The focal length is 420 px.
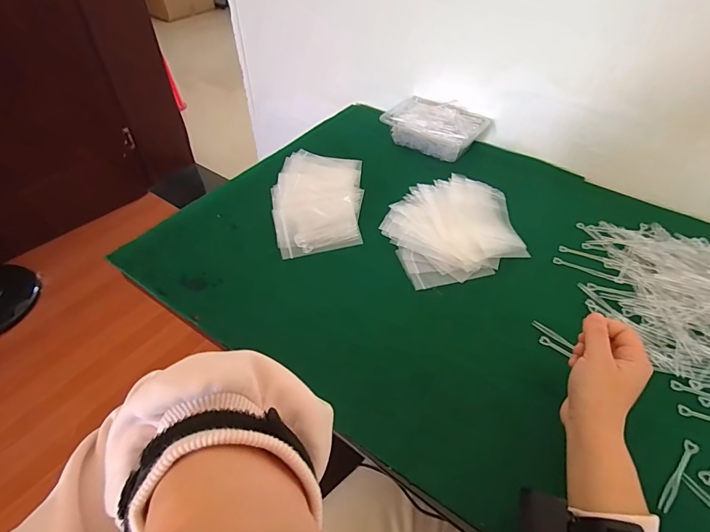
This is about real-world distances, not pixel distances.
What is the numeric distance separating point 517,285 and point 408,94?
1.604 feet

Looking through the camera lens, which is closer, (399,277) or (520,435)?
(520,435)

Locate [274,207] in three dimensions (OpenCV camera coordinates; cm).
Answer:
(-12.2, -8.9, 63.2)

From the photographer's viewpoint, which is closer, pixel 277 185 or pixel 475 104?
pixel 277 185

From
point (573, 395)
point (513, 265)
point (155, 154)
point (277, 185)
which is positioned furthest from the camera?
point (155, 154)

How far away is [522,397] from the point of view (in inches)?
18.88

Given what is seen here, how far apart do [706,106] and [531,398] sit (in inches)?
21.52

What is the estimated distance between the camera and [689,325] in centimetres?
51.3

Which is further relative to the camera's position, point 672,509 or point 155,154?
point 155,154

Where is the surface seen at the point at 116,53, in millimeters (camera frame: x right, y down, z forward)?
(-921, -823, 1618)

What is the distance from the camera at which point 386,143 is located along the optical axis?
31.82 inches

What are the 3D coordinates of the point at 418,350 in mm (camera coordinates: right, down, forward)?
(80, 106, 525)

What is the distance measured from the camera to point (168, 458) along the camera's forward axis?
147 millimetres

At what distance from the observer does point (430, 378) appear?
0.52m

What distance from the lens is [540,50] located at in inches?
27.00

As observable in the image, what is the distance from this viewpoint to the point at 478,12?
2.385ft

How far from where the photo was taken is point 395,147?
0.80 meters

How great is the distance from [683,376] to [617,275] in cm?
14.8

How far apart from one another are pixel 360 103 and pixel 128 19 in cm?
120.5

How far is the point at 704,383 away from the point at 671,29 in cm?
49.0

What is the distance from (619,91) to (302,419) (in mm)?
708

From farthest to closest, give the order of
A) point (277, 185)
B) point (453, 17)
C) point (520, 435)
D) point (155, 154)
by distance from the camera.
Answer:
point (155, 154) > point (453, 17) > point (277, 185) > point (520, 435)

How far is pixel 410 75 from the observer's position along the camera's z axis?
0.84 metres
